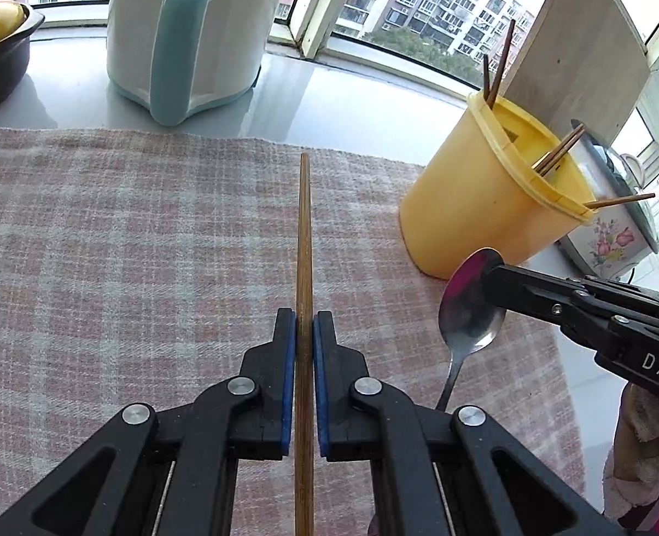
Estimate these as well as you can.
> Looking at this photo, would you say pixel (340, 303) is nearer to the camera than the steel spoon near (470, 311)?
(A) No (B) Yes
(A) No
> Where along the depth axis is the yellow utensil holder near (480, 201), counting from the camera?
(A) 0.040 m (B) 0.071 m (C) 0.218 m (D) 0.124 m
(C) 0.218 m
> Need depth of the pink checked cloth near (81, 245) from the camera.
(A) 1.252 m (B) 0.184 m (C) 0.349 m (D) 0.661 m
(B) 0.184 m
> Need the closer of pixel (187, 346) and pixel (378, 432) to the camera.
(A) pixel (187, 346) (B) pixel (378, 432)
(B) pixel (378, 432)
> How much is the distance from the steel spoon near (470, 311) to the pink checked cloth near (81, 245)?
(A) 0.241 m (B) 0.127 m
(A) 0.241 m
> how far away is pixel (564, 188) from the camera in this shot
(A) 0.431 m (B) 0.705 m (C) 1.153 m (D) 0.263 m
(D) 0.263 m
